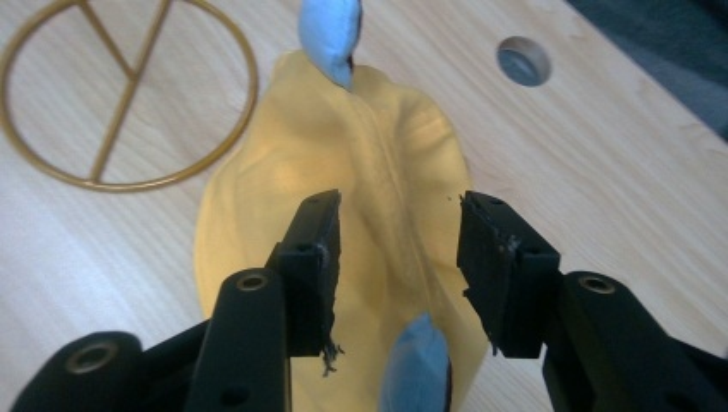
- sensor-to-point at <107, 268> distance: 0.22 metres
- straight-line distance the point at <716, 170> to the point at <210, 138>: 0.41 metres
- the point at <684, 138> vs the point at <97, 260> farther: the point at <684, 138>
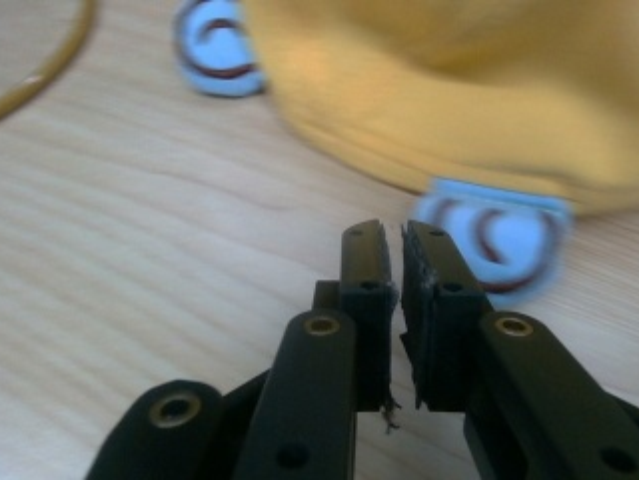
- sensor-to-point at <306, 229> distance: 0.14 metres
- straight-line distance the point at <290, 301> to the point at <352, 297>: 0.06 metres
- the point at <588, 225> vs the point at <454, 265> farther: the point at <588, 225>
